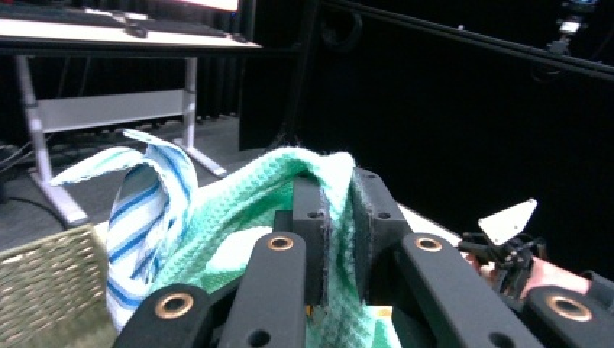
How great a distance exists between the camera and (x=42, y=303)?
1.016ft

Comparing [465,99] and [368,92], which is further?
[368,92]

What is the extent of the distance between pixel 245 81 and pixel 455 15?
1.02 m

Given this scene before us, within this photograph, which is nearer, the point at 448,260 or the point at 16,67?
the point at 448,260

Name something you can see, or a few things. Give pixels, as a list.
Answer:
- clinging striped cloth (145, 210)

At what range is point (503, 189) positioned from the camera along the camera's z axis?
1255mm

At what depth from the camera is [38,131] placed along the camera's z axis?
1350mm

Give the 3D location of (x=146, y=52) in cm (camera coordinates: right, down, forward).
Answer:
(-58.6, -44.4, 114.2)

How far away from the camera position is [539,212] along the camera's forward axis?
1.19m

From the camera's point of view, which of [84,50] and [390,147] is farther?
[390,147]

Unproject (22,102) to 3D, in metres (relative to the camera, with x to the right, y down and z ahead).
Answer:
(-1.176, -0.297, 1.289)

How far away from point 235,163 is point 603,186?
5.749 feet

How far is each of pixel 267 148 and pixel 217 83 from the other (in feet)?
2.94

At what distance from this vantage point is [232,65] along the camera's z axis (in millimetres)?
2428

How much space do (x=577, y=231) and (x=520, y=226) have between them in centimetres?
97.1

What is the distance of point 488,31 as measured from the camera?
120.6 centimetres

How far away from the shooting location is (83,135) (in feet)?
6.15

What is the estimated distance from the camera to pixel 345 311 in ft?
0.29
